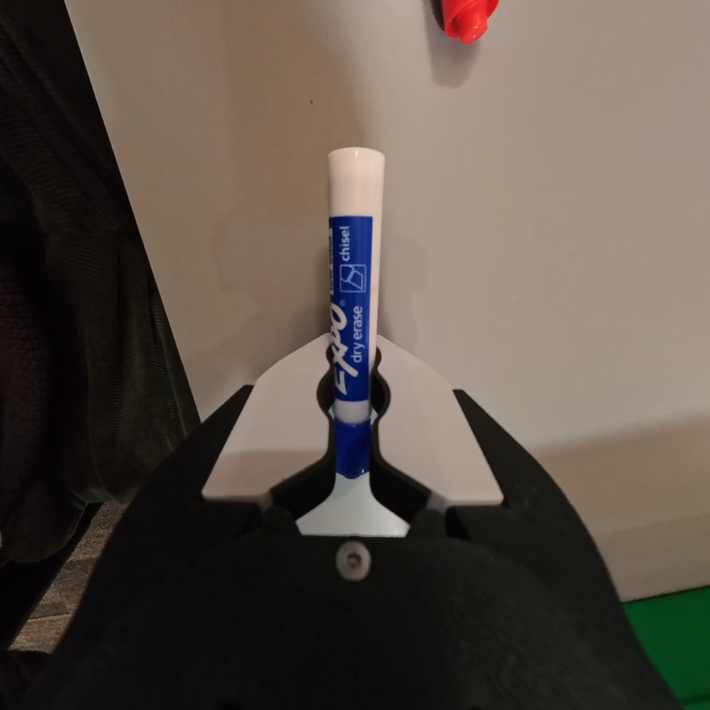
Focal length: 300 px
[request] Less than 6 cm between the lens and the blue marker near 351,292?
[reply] no
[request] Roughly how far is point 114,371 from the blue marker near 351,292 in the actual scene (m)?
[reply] 0.200 m
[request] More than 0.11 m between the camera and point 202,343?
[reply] yes
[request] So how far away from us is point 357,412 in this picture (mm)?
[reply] 114 mm
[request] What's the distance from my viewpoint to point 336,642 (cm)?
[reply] 4.2 cm
